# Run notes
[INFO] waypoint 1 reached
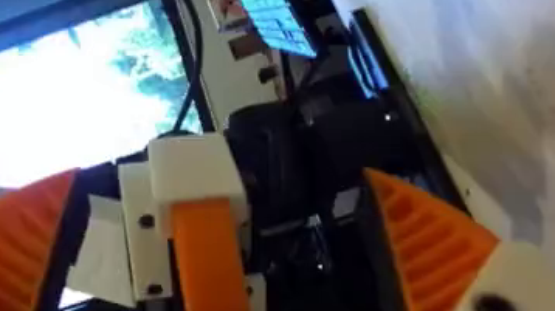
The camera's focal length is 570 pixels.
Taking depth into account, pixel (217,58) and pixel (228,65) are 0.06 meters apart.
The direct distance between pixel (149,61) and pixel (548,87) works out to 2.80 meters.
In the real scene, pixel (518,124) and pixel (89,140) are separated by 2.81 meters, point to point.
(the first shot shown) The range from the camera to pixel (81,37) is 2.81 meters.
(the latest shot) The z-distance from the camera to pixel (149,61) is 2.89 meters.
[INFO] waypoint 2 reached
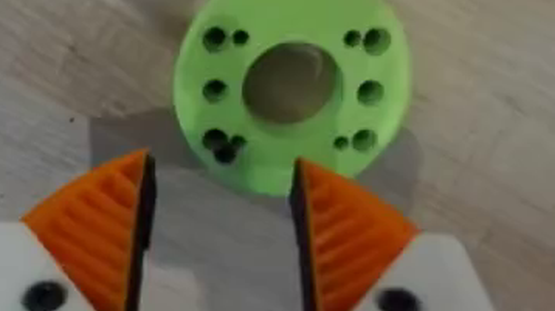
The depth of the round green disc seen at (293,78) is 0.23 meters.
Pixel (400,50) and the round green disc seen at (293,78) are 0.04 meters apart.
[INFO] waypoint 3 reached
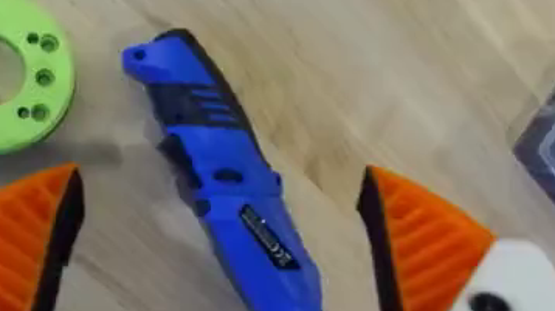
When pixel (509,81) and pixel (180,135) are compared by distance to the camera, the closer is pixel (180,135).
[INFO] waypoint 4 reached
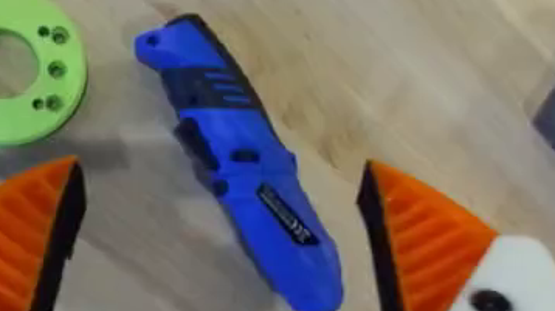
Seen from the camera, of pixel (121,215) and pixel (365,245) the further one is pixel (365,245).
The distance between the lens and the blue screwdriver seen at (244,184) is 0.32 meters.
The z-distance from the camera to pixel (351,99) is 0.40 meters.
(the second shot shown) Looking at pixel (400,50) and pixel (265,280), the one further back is pixel (265,280).
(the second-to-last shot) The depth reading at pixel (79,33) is 0.32 meters.
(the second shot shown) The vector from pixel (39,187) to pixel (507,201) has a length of 0.20 meters.
